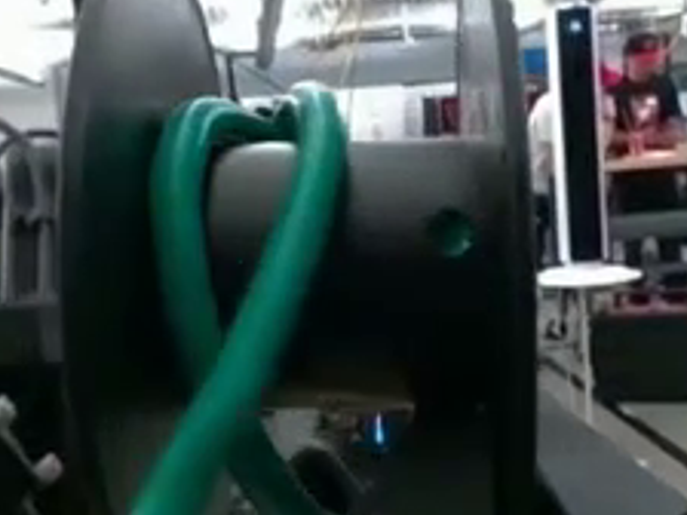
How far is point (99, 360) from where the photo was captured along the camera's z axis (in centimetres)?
10.1

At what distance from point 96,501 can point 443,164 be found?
5.0 cm

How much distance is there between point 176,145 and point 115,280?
17mm

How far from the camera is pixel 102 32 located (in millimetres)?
106

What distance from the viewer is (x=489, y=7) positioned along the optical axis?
0.101m

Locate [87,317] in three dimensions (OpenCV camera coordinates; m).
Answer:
(-0.025, 0.006, 0.099)

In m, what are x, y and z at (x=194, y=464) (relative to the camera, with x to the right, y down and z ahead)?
(-0.015, 0.020, 0.099)

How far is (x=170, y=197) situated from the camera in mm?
110

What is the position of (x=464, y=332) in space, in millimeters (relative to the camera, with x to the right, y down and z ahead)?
(13, 8, 104)

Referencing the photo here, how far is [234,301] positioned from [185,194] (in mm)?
13

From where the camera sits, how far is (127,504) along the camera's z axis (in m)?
0.104

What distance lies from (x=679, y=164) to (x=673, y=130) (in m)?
0.370

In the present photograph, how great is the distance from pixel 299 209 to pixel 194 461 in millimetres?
28

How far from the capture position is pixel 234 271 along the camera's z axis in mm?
110

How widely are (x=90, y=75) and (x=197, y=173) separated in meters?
0.016

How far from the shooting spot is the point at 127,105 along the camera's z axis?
110 mm

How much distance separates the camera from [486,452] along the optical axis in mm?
86

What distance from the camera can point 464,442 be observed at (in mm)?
87
